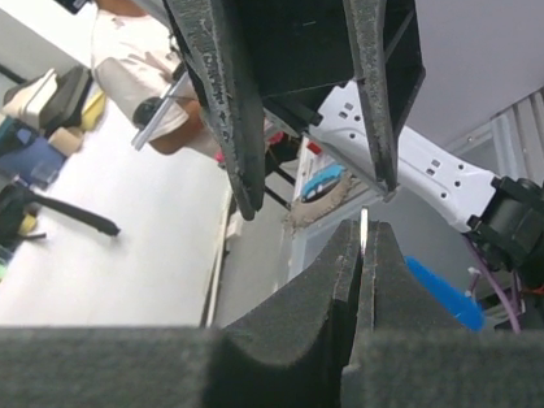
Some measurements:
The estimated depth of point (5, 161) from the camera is 282 cm.
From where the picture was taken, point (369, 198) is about 100 cm away.
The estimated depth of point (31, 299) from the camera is 250 cm.
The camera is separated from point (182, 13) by 16 cm.
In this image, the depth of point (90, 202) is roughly 284 cm.
